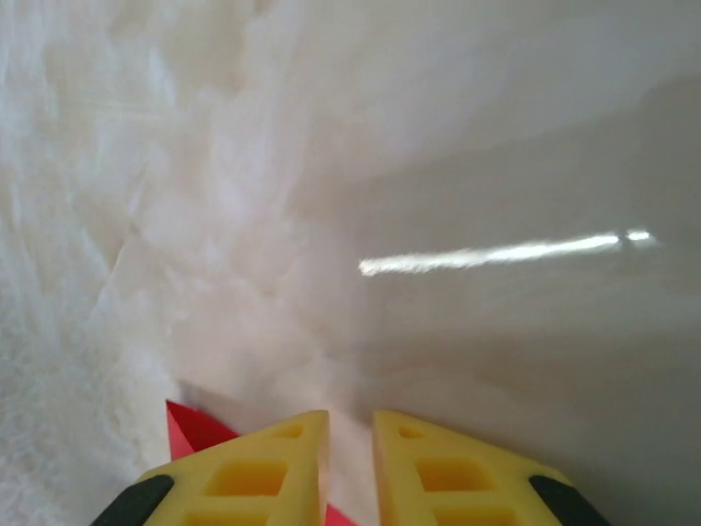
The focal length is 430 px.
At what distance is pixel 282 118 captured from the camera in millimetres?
94

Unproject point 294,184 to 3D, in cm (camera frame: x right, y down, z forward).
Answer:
(-1.3, -1.8, 9.6)

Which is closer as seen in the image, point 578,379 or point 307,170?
point 578,379

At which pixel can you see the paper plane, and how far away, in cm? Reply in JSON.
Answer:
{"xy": [192, 433], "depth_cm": 12.6}

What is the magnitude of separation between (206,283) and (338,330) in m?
0.049

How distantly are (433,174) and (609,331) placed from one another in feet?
0.121

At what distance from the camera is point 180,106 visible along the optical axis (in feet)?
0.381

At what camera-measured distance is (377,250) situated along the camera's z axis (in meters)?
0.085

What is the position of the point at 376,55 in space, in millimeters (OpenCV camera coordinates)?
(5, -38, 78)

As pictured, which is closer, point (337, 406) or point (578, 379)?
point (578, 379)

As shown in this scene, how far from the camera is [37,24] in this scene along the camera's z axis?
16.2cm

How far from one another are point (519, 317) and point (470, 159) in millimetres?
27

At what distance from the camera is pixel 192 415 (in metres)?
0.135

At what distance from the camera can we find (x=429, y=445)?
0.072 meters

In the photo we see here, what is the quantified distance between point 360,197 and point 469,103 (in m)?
0.027

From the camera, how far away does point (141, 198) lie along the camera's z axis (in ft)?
0.452

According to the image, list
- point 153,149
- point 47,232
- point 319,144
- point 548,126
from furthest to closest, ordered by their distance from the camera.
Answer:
point 47,232 → point 153,149 → point 319,144 → point 548,126

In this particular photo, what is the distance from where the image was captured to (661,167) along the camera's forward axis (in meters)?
0.055
